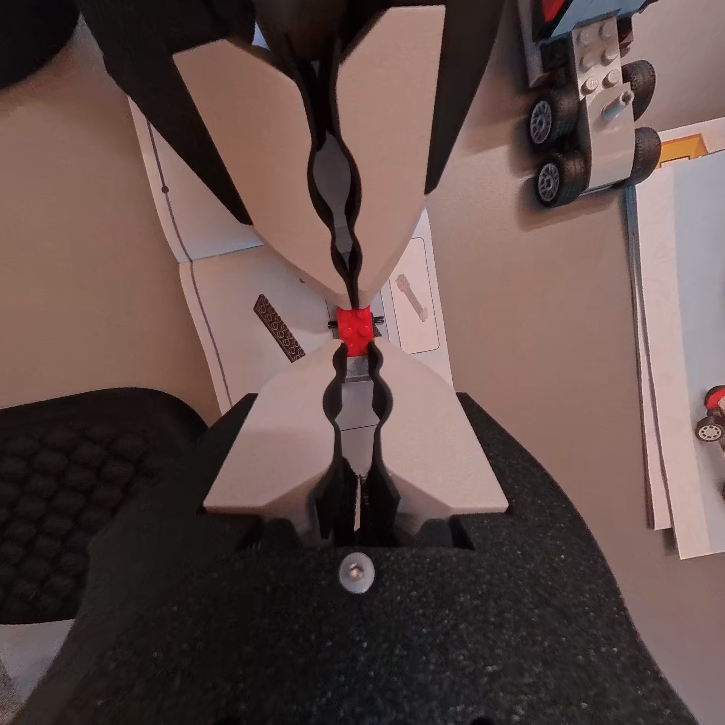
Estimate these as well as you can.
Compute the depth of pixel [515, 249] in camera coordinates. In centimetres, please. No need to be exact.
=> ~15 centimetres
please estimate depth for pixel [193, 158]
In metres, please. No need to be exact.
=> ~0.08 metres
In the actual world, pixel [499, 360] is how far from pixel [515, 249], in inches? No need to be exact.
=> ~2 inches
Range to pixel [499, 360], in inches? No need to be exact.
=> ~6 inches
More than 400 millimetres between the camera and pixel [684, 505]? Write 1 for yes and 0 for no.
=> 0
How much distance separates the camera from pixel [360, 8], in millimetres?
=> ~75 millimetres
